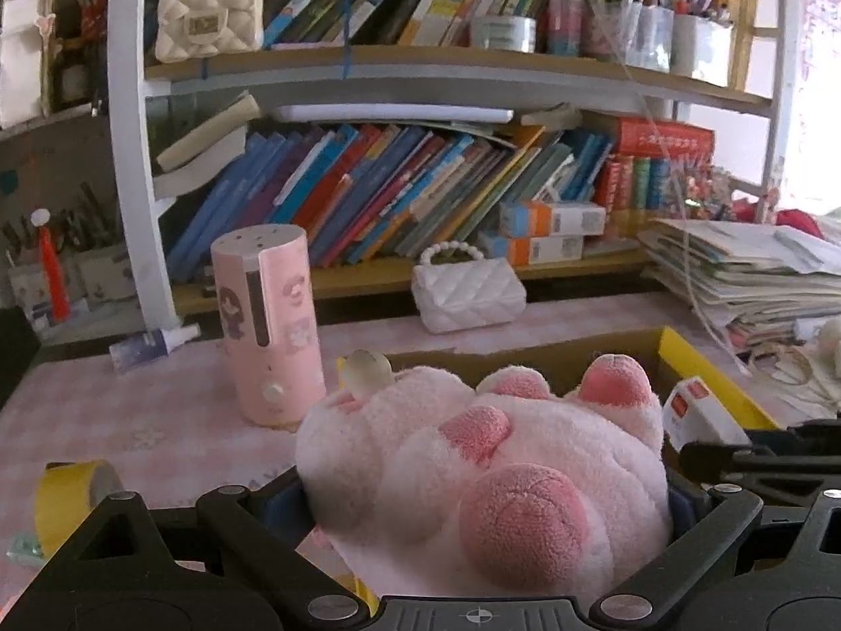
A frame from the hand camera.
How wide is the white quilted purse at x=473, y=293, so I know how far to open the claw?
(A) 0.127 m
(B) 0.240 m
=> (A)
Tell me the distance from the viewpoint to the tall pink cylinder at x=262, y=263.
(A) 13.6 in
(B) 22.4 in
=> (A)
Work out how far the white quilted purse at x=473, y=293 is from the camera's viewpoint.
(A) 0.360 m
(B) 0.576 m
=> (B)
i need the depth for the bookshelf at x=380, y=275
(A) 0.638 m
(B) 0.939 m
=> (A)
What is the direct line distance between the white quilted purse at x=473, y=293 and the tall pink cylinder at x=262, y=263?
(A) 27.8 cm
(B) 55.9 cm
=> (A)
